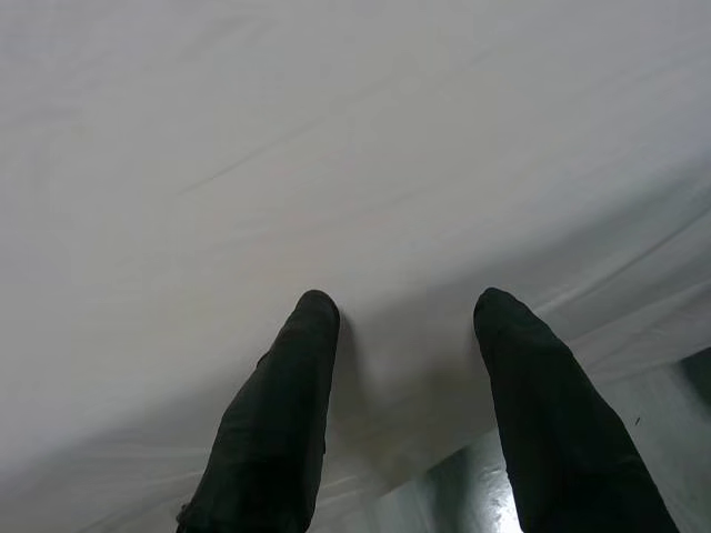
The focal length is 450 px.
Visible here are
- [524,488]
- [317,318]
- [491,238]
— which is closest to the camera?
[524,488]

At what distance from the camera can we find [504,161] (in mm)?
154

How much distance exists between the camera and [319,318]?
9.0 cm

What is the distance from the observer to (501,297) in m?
0.10

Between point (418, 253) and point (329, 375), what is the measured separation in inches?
2.67

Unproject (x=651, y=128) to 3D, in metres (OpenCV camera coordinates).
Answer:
(0.097, -0.046, 0.150)

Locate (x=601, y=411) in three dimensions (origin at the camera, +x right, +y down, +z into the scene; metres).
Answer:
(0.035, 0.021, 0.065)

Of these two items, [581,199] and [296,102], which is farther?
[296,102]

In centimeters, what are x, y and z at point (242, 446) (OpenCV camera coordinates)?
(-1.6, 2.5, 6.2)

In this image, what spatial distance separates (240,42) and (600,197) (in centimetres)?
17.6

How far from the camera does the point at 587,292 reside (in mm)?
164

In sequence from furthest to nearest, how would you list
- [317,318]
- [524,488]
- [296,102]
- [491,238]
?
[296,102] → [491,238] → [317,318] → [524,488]

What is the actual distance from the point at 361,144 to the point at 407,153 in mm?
20

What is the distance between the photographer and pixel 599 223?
0.507ft

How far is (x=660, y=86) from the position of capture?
0.508 ft

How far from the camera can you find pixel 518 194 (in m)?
0.15

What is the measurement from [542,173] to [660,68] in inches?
2.30

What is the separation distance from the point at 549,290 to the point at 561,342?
0.09 m

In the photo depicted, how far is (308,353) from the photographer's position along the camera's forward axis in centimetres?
7.6

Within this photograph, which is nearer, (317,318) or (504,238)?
(317,318)

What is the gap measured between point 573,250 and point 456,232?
45 millimetres

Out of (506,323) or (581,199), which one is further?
(581,199)

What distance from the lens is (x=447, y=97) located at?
0.17m
